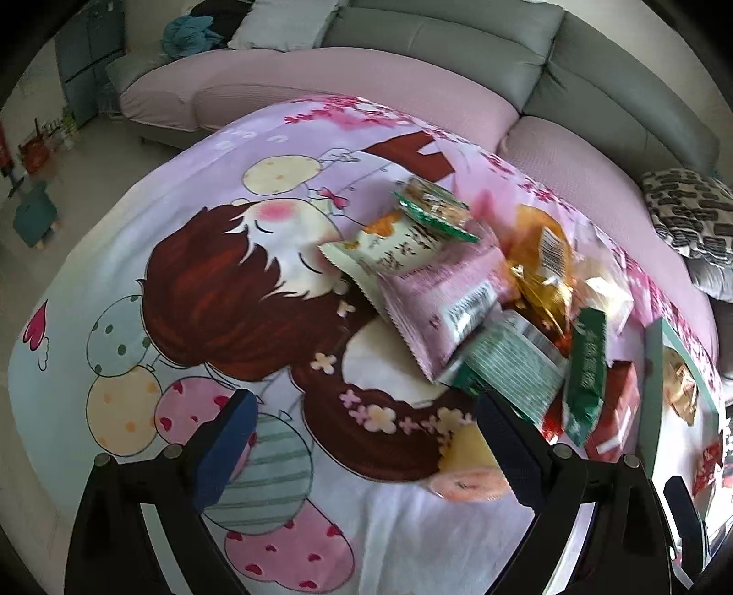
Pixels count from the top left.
What depth does the camera see the surface at (470, 458) at?
A) 2.9in B) 4.5in C) 6.9in
Answer:
B
Do you think the surface at (456, 484) or the surface at (330, 365) is closer to the camera?
A) the surface at (330, 365) B) the surface at (456, 484)
Answer:
B
For this photo, is the surface at (209, 427) or the pink packet at (439, 293) closer to the camera?
A) the surface at (209, 427) B) the pink packet at (439, 293)
Answer:
A
Which one's nearer, the surface at (214, 400) or the surface at (398, 240)?
A) the surface at (398, 240) B) the surface at (214, 400)
Answer:
B
Quick one: depth of the surface at (528, 174)?
A) 25.2in B) 13.6in
Answer:
B
Give an estimate of the distance between the pink packet at (439, 293) and the surface at (330, 365).
A) 6.6in B) 1.9in C) 2.8in D) 4.3in
Answer:
C
